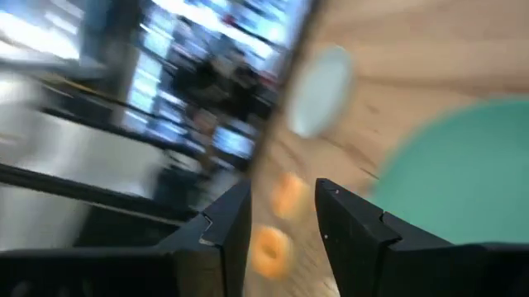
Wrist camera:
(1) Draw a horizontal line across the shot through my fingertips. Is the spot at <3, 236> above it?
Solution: No.
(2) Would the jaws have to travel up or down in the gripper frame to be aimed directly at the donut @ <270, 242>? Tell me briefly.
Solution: Shift down.
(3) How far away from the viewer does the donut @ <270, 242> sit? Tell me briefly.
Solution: Roughly 46.4 centimetres from the viewpoint.
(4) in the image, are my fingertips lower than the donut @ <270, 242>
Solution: No.
